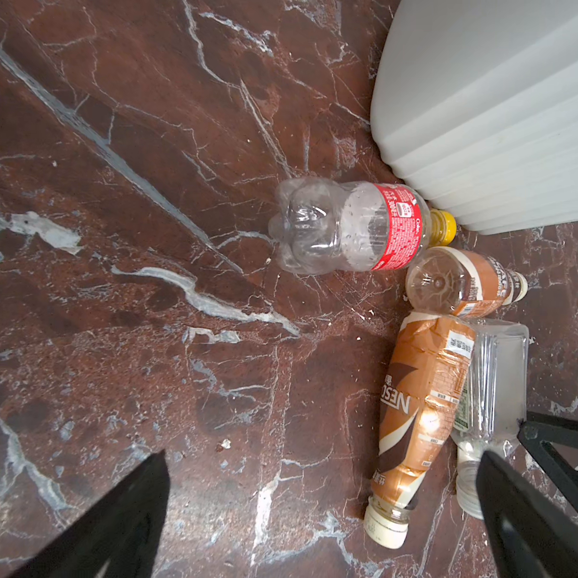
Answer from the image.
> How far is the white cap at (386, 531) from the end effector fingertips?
7.5 inches
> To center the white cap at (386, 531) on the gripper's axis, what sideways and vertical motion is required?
1.9 inches right; 6.6 inches down
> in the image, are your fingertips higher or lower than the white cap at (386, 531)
higher
